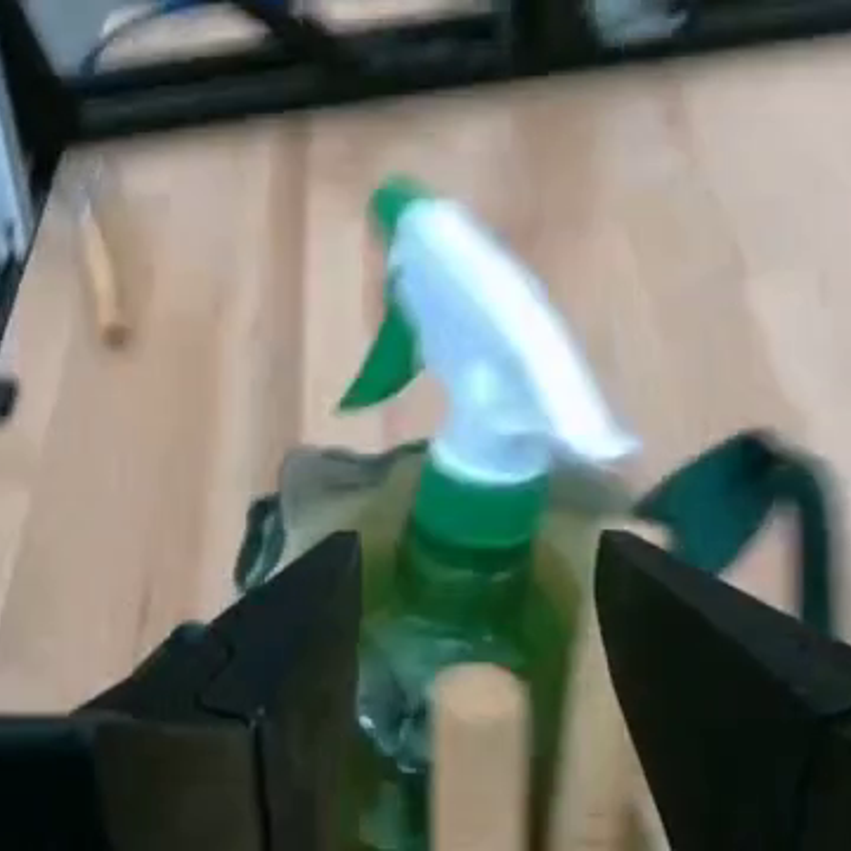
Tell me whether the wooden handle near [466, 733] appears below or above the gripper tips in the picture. In the picture, the wooden handle near [466, 733] is below the gripper tips.
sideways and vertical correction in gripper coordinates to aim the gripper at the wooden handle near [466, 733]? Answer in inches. Move 0.1in right and 2.4in down.
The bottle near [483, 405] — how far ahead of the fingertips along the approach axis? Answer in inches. Close to 2.6in.
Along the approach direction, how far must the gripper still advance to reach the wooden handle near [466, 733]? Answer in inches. Estimated 1.2in.
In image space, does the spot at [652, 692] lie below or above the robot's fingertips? In the picture, the spot at [652, 692] is below the robot's fingertips.
